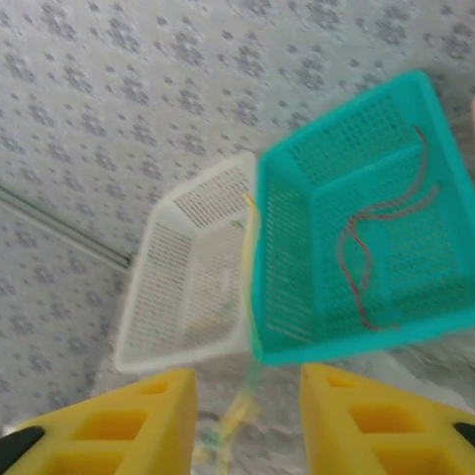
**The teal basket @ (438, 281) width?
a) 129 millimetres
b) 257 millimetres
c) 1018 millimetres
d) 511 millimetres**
b)

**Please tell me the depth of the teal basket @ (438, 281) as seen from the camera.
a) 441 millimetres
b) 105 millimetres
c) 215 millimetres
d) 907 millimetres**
a)

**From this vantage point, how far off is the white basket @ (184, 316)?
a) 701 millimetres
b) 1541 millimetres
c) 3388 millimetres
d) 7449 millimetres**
a)

